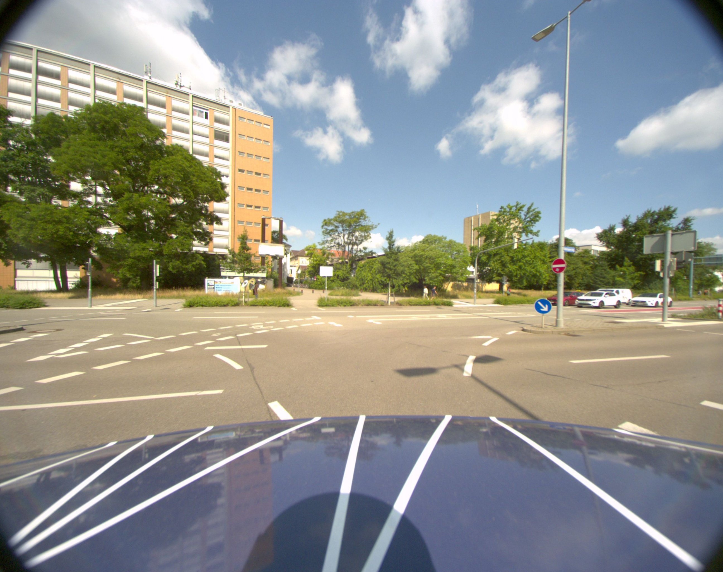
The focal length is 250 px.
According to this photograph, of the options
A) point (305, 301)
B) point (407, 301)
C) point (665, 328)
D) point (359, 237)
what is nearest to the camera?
point (665, 328)

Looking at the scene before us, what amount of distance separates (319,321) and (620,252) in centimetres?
7350

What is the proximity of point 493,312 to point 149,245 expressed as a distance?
31.4 metres

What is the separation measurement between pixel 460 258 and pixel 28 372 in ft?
97.9

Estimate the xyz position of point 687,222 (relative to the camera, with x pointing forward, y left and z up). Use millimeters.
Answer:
(51318, -65700, 13396)

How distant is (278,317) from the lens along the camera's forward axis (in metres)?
14.6

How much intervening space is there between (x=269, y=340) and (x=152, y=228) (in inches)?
1078

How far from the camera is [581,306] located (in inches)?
919

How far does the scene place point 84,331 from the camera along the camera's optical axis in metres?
9.36

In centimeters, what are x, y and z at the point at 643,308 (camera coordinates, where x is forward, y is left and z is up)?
(2320, -2568, -177)

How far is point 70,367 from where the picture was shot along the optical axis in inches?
210

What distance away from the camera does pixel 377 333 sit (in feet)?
28.9

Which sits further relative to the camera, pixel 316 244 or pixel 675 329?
pixel 316 244

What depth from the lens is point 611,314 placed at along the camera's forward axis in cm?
1737

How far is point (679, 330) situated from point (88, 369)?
19488 millimetres

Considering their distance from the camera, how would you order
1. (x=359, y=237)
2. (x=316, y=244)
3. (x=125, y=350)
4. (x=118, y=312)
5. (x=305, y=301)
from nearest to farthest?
1. (x=125, y=350)
2. (x=118, y=312)
3. (x=305, y=301)
4. (x=359, y=237)
5. (x=316, y=244)

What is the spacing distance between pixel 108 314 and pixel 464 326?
20.0 meters

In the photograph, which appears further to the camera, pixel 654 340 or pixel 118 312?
pixel 118 312

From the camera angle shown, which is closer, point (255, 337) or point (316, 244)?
point (255, 337)

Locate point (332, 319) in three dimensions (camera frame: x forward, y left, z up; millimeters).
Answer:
(13725, 1646, -1670)

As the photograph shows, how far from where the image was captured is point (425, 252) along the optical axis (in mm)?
29399

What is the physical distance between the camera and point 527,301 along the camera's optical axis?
88.1ft

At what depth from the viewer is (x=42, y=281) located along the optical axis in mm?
32292
